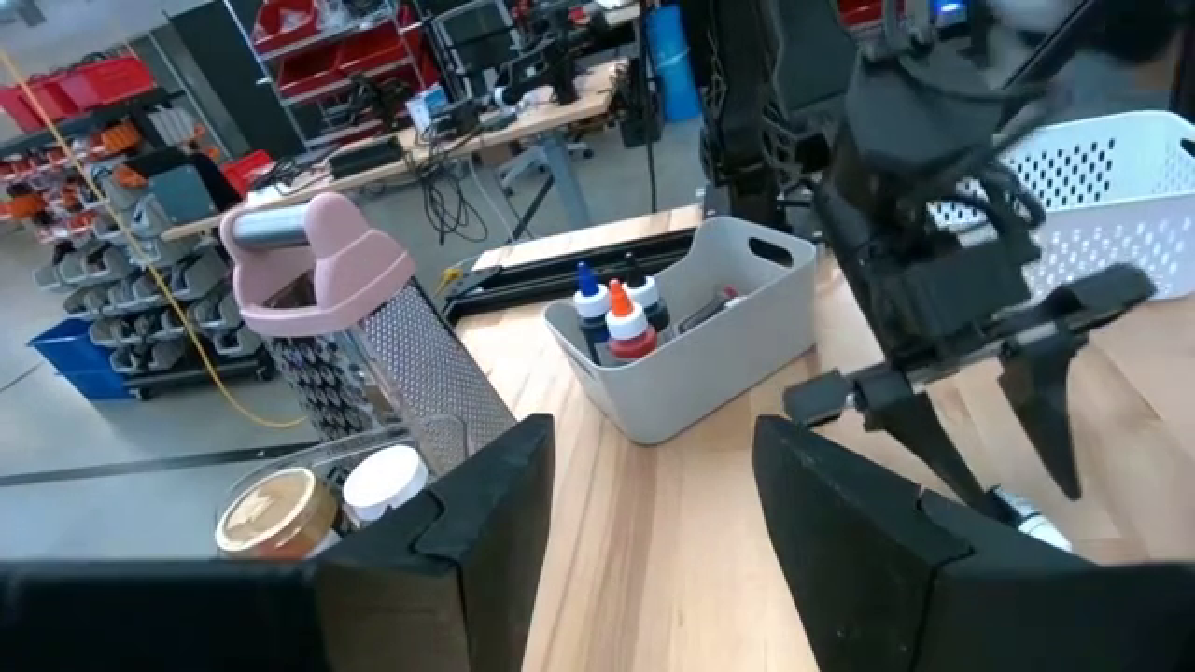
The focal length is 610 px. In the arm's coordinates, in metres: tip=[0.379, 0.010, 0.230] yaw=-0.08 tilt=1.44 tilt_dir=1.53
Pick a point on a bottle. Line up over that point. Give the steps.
Bottle: at (632, 335)
Spot straight below the gripper: below the picture
Gap right in the picture ≈ -0.025 m
Gap up in the picture ≈ 0.278 m
Picture right, in the arm's axes = (cos(yaw), sin(yaw)) = (cos(-0.08), sin(-0.08)) = (0.997, -0.080)
Picture up, in the arm's axes = (-sin(yaw), cos(yaw)) = (0.080, 0.997)
Move = gap right × picture right + gap up × picture up = -0.025 × (0.997, -0.080) + 0.278 × (0.080, 0.997) = (-0.003, 0.279) m
New position = tip + move = (0.379, 0.010) + (-0.003, 0.279) = (0.376, 0.289) m
Length of the move = √((-0.003)² + 0.279²) = 0.279 m
Already lined up (within 0.02 m)? 0.279 ≥ 0.02, so no
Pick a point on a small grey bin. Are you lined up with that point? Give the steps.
Small grey bin: at (658, 392)
Spot straight below the gripper: below the picture
Gap right in the picture ≈ -0.018 m
Gap up in the picture ≈ 0.261 m
Picture right, in the arm's axes = (cos(yaw), sin(yaw)) = (cos(-0.08), sin(-0.08)) = (0.997, -0.080)
Picture up, in the arm's axes = (-sin(yaw), cos(yaw)) = (0.080, 0.997)
Move = gap right × picture right + gap up × picture up = -0.018 × (0.997, -0.080) + 0.261 × (0.080, 0.997) = (0.003, 0.262) m
New position = tip + move = (0.379, 0.010) + (0.003, 0.262) = (0.382, 0.272) m
Length of the move = √(0.003² + 0.262²) = 0.262 m
Lined up (within 0.02 m)? 0.262 ≥ 0.02, so no
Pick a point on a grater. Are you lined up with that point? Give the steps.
Grater: at (379, 370)
Spot straight below the gripper: below the picture
Gap right in the picture ≈ -0.177 m
Gap up in the picture ≈ 0.234 m
Picture right, in the arm's axes = (cos(yaw), sin(yaw)) = (cos(-0.08), sin(-0.08)) = (0.997, -0.080)
Picture up, in the arm's axes = (-sin(yaw), cos(yaw)) = (0.080, 0.997)
Move = gap right × picture right + gap up × picture up = -0.177 × (0.997, -0.080) + 0.234 × (0.080, 0.997) = (-0.158, 0.247) m
New position = tip + move = (0.379, 0.010) + (-0.158, 0.247) = (0.221, 0.257) m
Length of the move = √((-0.158)² + 0.247²) = 0.293 m
Lined up (within 0.02 m)? 0.293 ≥ 0.02, so no
